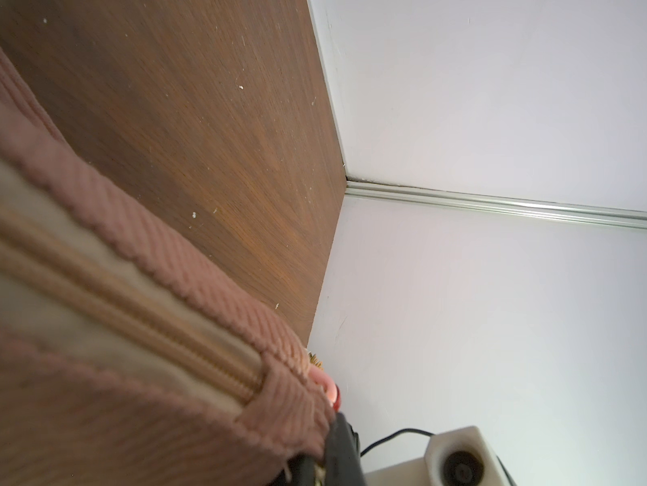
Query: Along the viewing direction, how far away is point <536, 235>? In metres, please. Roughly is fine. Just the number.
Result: 0.66
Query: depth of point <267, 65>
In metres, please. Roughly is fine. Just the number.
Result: 0.34
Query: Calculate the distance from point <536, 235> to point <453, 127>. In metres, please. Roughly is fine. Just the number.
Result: 0.35
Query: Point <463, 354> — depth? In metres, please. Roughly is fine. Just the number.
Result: 0.60
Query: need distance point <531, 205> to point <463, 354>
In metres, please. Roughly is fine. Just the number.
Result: 0.37
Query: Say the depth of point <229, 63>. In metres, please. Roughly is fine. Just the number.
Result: 0.27
